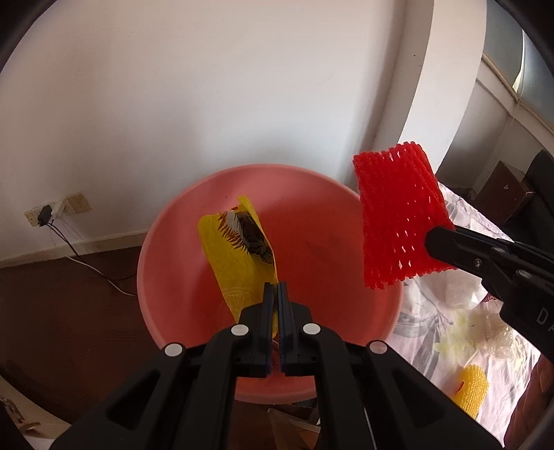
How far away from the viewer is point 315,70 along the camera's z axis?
40.5 centimetres

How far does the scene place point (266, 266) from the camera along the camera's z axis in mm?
128

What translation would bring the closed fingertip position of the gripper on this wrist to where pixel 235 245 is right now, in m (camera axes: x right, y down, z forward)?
(-0.023, -0.029, -0.010)

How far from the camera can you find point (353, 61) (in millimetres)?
384

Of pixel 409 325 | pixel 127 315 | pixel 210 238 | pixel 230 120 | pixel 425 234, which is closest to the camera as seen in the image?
pixel 425 234

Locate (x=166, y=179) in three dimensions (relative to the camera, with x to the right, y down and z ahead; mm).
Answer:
(-328, -168, 567)

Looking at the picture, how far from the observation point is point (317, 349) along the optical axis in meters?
0.07

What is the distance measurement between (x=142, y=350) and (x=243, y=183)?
0.67 metres

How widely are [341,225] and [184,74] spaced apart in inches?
18.37

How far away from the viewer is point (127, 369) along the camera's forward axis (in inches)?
18.99

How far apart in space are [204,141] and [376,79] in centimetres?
51.3

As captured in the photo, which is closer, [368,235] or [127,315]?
[368,235]

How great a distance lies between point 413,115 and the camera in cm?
41.7

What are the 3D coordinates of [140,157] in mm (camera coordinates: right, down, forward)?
(-379, -218, 483)

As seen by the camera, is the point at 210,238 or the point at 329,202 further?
the point at 329,202

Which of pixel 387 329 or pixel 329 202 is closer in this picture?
pixel 387 329

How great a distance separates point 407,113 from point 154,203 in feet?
2.64

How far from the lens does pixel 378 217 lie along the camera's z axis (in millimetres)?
119

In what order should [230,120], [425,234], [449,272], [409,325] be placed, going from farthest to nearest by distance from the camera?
[230,120] → [449,272] → [409,325] → [425,234]

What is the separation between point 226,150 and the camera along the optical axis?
1.794ft

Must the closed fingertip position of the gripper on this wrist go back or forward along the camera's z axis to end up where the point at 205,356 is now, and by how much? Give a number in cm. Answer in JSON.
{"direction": "back", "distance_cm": 6.8}

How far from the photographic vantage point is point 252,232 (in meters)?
0.13

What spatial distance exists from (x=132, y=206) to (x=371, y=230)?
2.396ft

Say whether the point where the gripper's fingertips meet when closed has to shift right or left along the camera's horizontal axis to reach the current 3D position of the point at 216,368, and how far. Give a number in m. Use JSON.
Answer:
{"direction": "left", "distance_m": 0.019}

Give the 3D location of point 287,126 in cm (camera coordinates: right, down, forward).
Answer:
(3.3, -29.6, 52.8)

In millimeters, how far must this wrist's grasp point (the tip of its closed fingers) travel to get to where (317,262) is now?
180

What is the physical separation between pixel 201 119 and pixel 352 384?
22.33 inches
